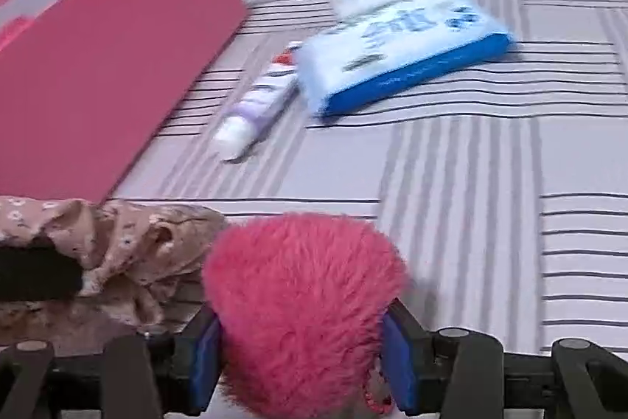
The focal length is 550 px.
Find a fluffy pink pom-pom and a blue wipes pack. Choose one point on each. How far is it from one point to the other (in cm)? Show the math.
Fluffy pink pom-pom: at (300, 293), depth ≈ 12.9 cm
Blue wipes pack: at (402, 43), depth ≈ 29.7 cm
Offset in the image plane ≈ 12.0 cm
Depth offset = 29.7 - 12.9 = 16.8 cm
Distance = sqrt(offset in the image plane^2 + depth offset^2) = sqrt(12.0^2 + 16.8^2) = 20.6 cm
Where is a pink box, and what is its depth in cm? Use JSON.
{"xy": [79, 56], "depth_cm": 28.5}
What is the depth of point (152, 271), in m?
0.195
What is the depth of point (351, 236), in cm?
14.1
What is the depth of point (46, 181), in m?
0.268
